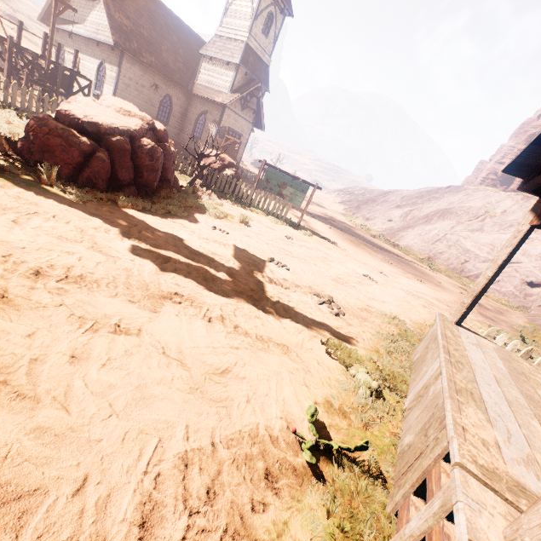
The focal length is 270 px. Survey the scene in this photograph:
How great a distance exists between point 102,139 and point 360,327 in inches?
275

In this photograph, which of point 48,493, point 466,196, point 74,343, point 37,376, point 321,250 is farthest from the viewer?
point 466,196

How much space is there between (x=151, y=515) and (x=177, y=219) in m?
6.27

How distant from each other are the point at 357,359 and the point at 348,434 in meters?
1.42

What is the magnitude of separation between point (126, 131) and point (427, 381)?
772 centimetres

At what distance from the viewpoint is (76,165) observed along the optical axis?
5.83m

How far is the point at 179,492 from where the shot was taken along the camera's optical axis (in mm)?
1729

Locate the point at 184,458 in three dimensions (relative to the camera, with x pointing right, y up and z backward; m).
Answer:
(-0.61, -1.33, -1.92)

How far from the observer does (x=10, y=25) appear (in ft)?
109

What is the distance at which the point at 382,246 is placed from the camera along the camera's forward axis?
85.0 ft

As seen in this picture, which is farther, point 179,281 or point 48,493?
point 179,281

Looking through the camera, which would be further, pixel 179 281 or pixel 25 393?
pixel 179 281

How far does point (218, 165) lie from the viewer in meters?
13.7

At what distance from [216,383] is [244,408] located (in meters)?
0.36

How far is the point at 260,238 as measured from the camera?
8813 mm

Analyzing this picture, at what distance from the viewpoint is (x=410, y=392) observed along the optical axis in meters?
3.80

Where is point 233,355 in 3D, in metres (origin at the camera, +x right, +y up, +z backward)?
(-0.43, -0.98, -3.14)

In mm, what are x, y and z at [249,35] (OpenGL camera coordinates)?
(-1579, 17441, -20242)

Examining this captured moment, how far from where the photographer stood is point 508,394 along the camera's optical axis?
9.53 feet

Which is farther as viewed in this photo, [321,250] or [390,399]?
[321,250]

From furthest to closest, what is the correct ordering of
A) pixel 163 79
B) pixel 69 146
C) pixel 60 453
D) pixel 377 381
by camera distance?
pixel 163 79 > pixel 69 146 > pixel 377 381 > pixel 60 453

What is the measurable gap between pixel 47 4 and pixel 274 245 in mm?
28008

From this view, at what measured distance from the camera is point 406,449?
2652 mm
